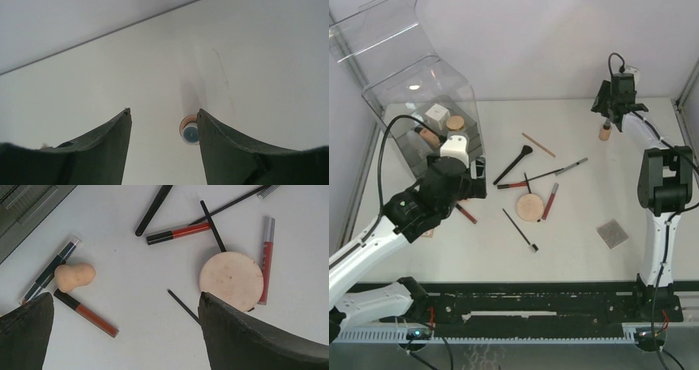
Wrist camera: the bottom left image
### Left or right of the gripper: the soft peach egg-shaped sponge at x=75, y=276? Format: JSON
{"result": "left"}

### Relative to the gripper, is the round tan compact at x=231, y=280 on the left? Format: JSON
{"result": false}

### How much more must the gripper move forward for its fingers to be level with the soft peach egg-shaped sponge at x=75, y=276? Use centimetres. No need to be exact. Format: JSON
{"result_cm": 14}

